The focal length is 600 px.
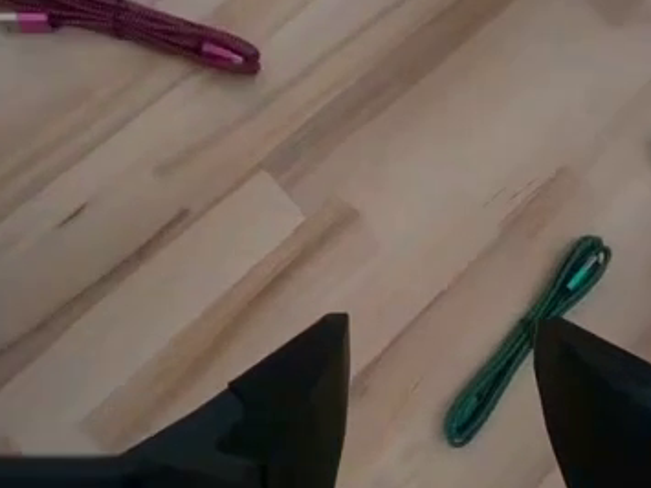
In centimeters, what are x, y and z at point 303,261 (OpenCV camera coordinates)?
(-1.3, 1.1, 37.2)

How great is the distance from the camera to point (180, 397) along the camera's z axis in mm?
353

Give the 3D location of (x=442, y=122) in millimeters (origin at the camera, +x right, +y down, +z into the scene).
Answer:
(80, -83, 396)

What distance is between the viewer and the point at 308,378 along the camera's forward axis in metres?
0.078

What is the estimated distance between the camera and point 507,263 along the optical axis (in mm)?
391

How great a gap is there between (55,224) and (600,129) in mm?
364

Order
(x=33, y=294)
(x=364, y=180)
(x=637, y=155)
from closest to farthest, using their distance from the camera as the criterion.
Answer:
(x=33, y=294) < (x=364, y=180) < (x=637, y=155)

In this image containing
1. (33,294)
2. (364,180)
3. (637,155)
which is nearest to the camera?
(33,294)

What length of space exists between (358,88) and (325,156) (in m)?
0.052

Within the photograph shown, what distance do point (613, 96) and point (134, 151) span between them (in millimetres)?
333

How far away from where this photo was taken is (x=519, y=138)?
403 mm

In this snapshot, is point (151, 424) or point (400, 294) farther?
point (400, 294)

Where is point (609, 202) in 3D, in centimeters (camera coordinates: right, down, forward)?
(20.5, -3.0, 40.8)

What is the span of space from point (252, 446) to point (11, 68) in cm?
36.5

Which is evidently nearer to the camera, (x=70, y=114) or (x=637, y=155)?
(x=70, y=114)

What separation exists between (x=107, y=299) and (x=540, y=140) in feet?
0.980

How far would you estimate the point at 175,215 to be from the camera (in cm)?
36.5

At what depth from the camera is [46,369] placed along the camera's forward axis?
34.5 cm

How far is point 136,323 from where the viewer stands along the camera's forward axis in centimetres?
35.5

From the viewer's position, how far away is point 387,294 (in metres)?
0.377

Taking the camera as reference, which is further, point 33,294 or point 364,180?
point 364,180

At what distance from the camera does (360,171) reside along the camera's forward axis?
38.4 cm

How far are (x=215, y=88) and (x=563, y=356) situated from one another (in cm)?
32.9
